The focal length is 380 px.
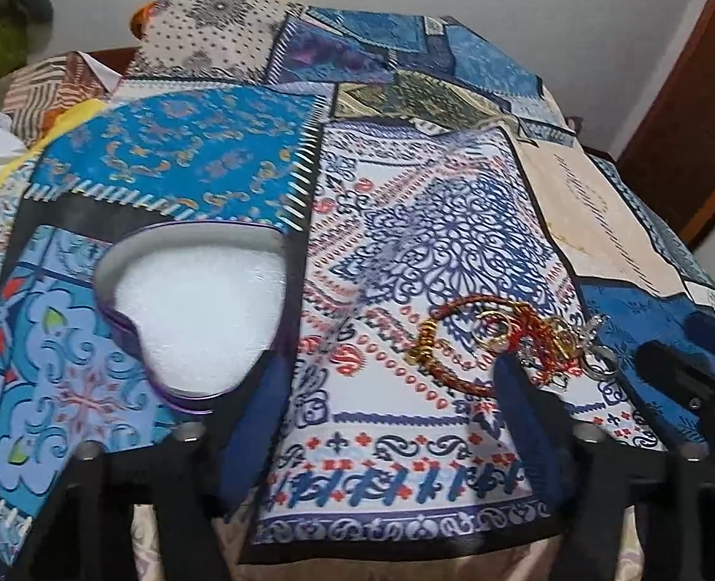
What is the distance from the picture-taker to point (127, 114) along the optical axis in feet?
0.794

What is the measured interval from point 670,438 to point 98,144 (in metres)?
0.382

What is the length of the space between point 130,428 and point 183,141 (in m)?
0.214

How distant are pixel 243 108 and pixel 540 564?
0.398 meters

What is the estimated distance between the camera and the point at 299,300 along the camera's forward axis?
20.3 centimetres

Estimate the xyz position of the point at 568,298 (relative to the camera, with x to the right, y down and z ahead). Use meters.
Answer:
(0.115, 0.006, 0.185)

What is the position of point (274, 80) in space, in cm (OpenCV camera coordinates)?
(-12.4, -29.7, 47.5)

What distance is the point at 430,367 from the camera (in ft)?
0.484

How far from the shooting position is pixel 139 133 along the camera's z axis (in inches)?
9.30

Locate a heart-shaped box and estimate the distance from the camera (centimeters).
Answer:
(191, 312), 16.0 centimeters

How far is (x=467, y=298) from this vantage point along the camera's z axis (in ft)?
0.528

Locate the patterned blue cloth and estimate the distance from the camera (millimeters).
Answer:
(420, 209), 230 millimeters

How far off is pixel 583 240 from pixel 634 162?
6.804 feet

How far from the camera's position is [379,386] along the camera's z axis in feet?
0.454

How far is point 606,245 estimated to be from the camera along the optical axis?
25.4 cm

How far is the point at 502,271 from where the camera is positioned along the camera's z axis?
0.611ft

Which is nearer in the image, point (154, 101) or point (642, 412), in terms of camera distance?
point (642, 412)

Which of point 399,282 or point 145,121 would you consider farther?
point 145,121

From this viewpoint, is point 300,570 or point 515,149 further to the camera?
point 515,149
